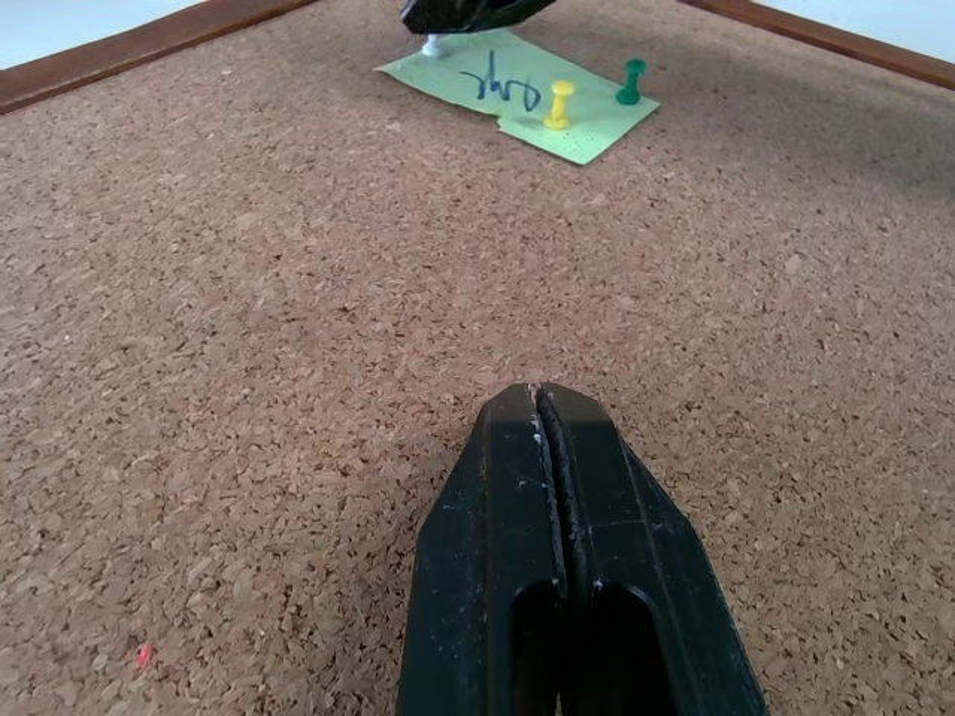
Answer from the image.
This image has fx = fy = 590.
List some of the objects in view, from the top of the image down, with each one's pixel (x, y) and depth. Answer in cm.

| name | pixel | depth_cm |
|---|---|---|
| green paper note | [503, 75] | 19.1 |
| green push pin | [628, 94] | 18.5 |
| yellow push pin | [557, 120] | 17.6 |
| cork board | [261, 293] | 12.3 |

